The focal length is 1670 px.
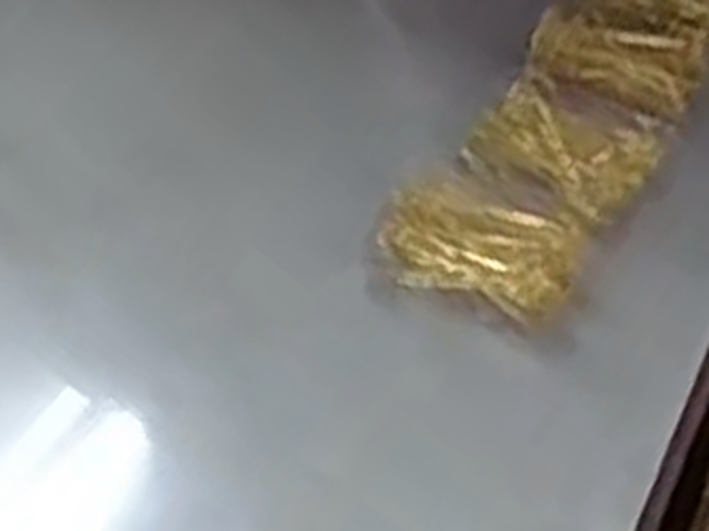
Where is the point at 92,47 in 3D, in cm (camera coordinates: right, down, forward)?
(-10.5, -8.8, 67.8)

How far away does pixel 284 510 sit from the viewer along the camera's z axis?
493 mm

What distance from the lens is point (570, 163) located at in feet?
2.050

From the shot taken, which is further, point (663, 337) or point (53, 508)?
point (663, 337)

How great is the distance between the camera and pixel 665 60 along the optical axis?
676 millimetres

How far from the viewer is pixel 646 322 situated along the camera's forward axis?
1.865 feet

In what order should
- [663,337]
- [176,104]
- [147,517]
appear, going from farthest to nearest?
1. [176,104]
2. [663,337]
3. [147,517]

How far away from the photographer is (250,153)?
61.5 cm

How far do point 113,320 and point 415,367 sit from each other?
0.100 meters

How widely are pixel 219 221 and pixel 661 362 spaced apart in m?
0.162

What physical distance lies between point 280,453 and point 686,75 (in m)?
0.266

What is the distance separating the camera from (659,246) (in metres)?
0.599

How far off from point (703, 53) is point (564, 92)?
0.071 meters

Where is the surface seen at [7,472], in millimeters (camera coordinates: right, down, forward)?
(-102, 61, 501)

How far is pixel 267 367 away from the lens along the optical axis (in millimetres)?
535

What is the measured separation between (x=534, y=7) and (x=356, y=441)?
0.298 m

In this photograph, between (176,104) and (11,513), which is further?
(176,104)

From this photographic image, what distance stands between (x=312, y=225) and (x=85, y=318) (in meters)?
0.086

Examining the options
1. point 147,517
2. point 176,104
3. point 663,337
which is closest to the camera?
point 147,517

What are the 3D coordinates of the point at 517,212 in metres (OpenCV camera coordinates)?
(0.058, -0.019, 0.591)

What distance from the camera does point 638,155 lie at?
2.085 feet

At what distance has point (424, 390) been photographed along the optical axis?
53.4cm

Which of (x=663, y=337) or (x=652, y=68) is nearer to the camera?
(x=663, y=337)
